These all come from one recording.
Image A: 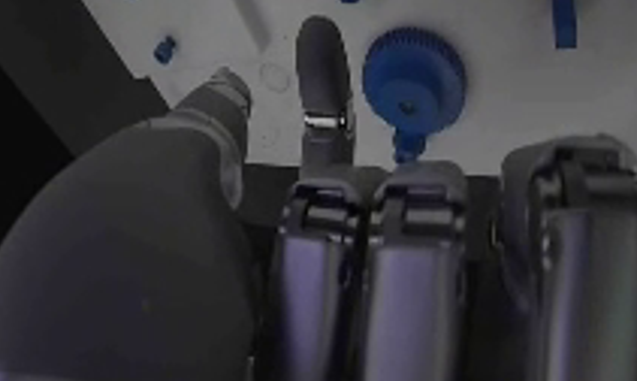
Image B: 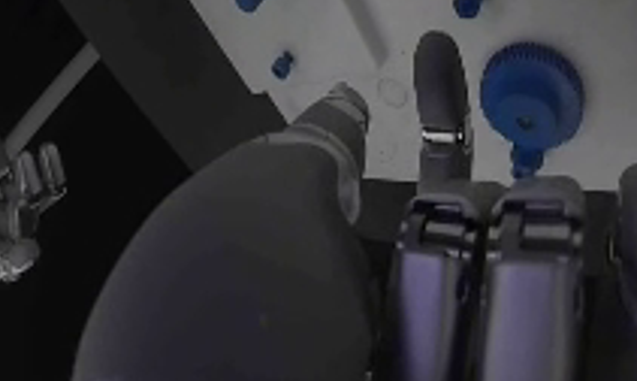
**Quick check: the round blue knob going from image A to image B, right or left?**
Right

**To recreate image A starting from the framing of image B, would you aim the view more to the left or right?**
Right

